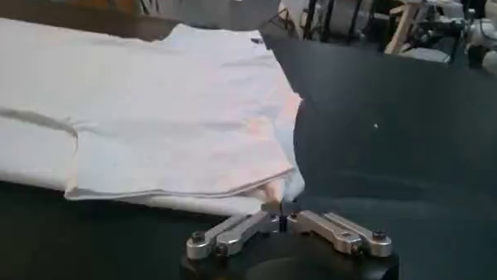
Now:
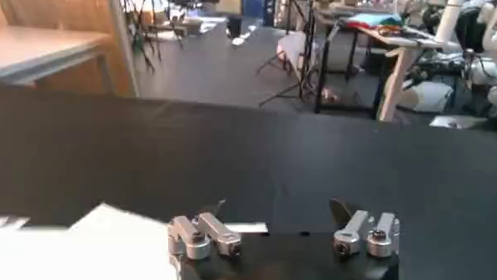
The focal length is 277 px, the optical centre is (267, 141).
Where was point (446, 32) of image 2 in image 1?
out of view
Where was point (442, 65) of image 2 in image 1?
[443, 24]
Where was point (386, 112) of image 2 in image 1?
hidden
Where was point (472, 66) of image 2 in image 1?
[471, 26]
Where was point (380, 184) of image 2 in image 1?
[379, 90]
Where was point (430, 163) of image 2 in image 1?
[422, 82]
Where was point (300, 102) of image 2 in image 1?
hidden
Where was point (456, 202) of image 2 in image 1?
[440, 107]
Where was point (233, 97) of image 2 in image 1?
hidden
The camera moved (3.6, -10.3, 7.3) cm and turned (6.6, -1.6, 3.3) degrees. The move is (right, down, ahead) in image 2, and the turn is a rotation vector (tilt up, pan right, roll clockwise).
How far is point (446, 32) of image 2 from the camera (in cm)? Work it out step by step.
Match in image 1: out of view, so can't triangulate
Depth ≈ 133.7 cm
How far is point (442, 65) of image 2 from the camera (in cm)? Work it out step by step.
Match in image 1: (443, 24)
Lens distortion: small
Without the rotation = (443, 24) rotated by (-6.6, 1.6, -3.3) degrees = (440, 49)
Parallax in y = 49 - 65 = -16 px
Pixels from centre = 49 - 141 = -92 px
Depth = (focal length * move down - pixels from centre * move ahead) / parallax = (277 * (-10.3) - (-92) * 7.3) / (-16) = (-2853.1 - (-671.6)) / (-16) = -2181.5 / (-16) = 136.3 cm
